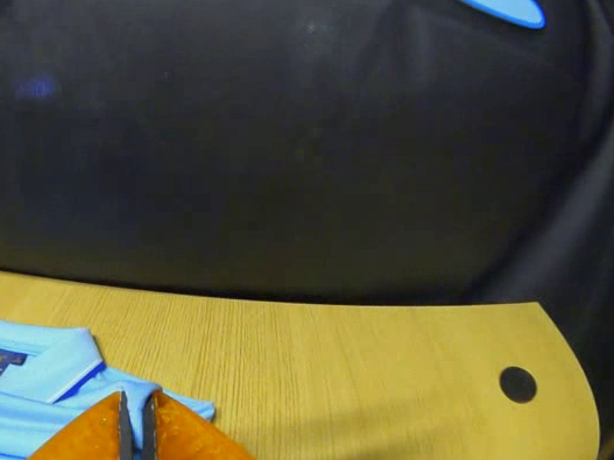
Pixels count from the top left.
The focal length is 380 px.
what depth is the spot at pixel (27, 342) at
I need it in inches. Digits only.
8.6
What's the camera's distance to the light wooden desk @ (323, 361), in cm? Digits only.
28.8
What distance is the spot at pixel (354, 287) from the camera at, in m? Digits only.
0.369
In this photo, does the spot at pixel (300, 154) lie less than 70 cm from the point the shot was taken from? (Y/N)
Y
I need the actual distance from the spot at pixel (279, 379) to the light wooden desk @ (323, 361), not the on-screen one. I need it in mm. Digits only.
43
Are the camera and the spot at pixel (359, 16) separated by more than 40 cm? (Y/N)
N
